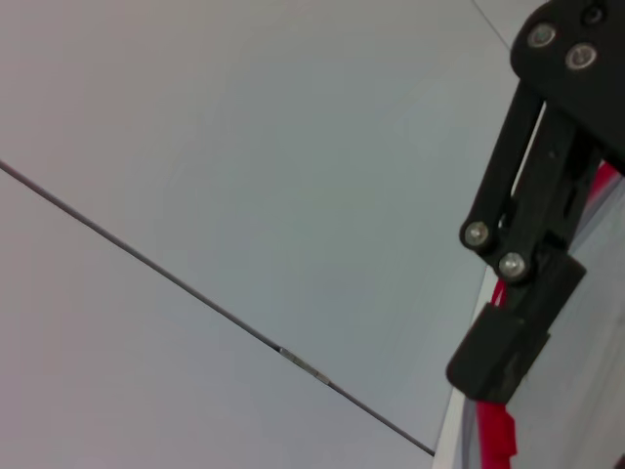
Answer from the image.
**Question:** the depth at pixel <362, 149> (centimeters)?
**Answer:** around 43.3 cm

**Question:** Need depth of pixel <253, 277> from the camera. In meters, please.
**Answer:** around 0.369 m

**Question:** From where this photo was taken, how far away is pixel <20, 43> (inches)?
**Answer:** around 11.8 in

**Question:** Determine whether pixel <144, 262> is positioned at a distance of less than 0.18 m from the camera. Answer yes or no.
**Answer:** no

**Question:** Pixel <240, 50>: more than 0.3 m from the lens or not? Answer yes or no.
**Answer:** yes

